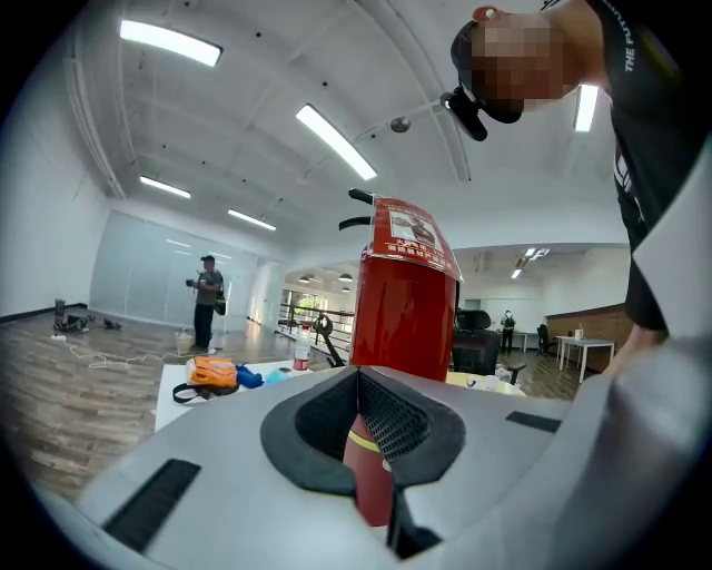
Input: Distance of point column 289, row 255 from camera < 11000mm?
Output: yes
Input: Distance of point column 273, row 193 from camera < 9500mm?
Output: yes
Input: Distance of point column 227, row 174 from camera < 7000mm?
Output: yes
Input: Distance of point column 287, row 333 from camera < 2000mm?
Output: no
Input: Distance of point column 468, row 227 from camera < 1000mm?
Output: no
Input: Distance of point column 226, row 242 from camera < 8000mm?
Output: yes
